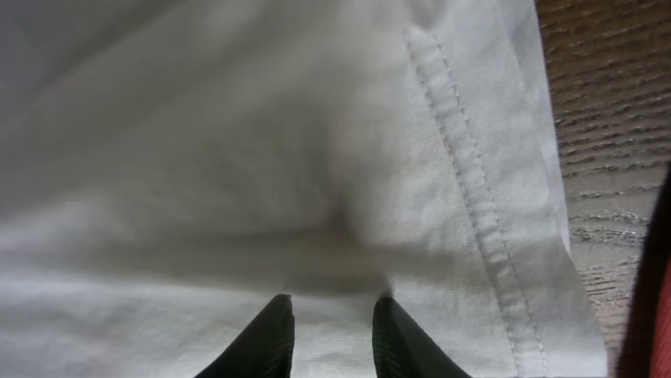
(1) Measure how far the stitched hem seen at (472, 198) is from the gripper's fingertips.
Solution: 1.9 in
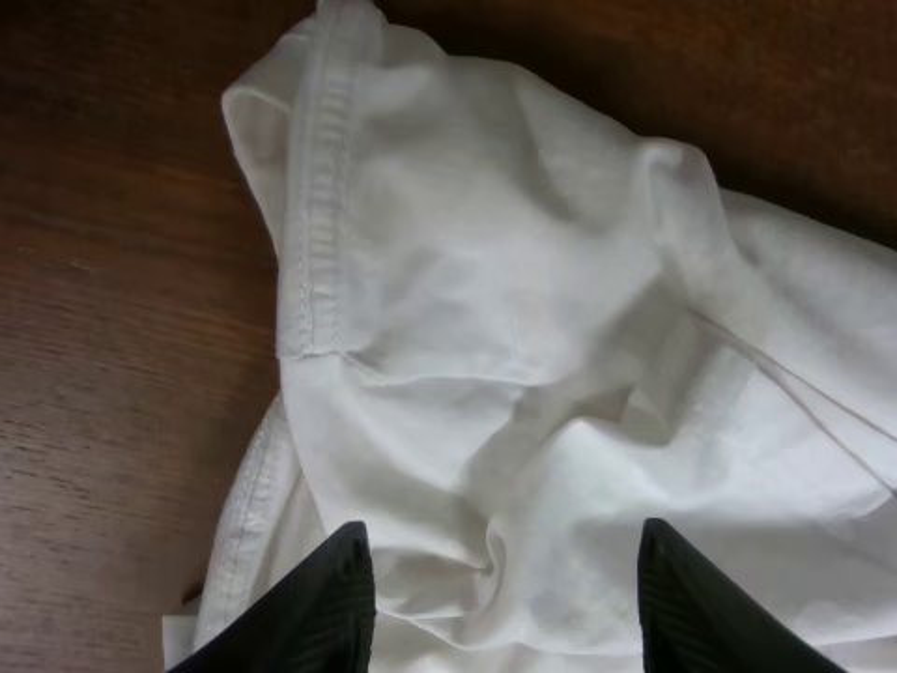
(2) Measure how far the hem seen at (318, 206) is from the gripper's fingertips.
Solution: 3.2 in
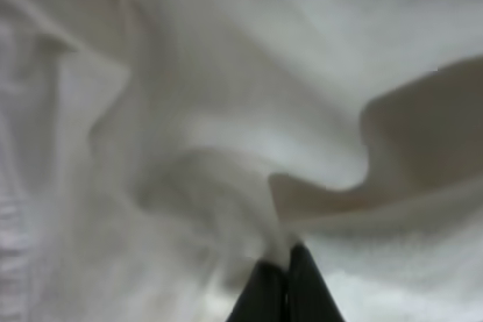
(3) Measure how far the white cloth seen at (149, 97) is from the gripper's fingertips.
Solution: 2.2 in
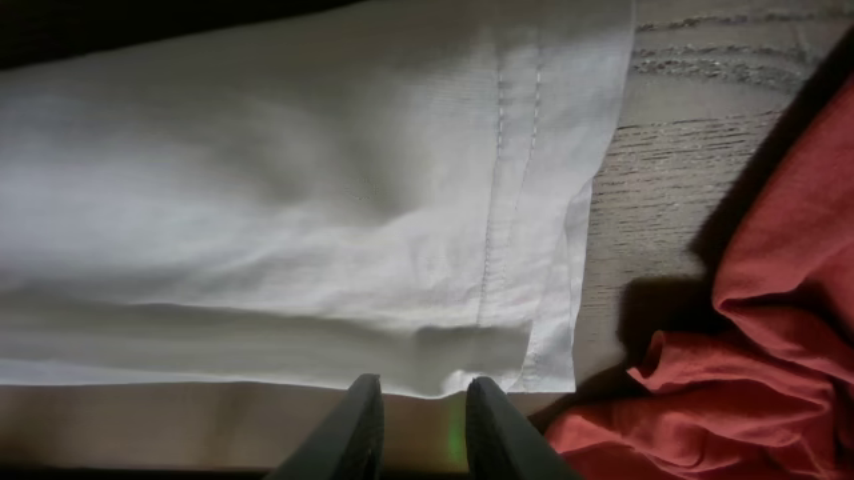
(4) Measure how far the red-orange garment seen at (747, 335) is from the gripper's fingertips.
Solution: 4.4 in
